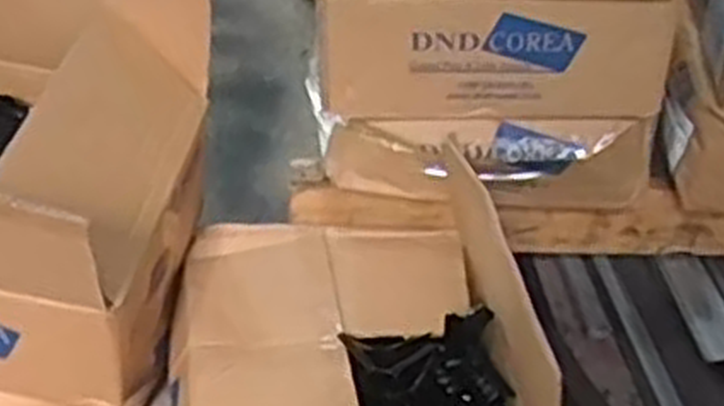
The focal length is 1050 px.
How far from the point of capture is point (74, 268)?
0.736m

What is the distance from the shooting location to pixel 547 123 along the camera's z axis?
38.31 inches

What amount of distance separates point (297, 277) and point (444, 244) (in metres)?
0.157

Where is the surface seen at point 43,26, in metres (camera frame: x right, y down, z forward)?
(-0.296, -0.164, 0.965)

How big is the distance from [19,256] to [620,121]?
0.547 metres

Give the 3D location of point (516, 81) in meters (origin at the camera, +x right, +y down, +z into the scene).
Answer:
(0.139, -0.110, 0.941)

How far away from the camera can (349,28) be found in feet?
2.963

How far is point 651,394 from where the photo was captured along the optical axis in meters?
1.087

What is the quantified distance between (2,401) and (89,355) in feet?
0.379

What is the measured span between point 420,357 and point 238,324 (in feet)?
0.540

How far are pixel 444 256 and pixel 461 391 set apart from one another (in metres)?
0.158

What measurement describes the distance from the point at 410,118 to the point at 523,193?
0.487ft

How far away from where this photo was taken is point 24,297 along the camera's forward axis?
2.582ft

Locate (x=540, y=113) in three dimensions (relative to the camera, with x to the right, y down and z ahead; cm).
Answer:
(16.4, -8.3, 96.3)

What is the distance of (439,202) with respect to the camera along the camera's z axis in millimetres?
1062

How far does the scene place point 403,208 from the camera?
1.071 meters

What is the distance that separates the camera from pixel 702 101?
1007mm

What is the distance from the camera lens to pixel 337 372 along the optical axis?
0.906 meters
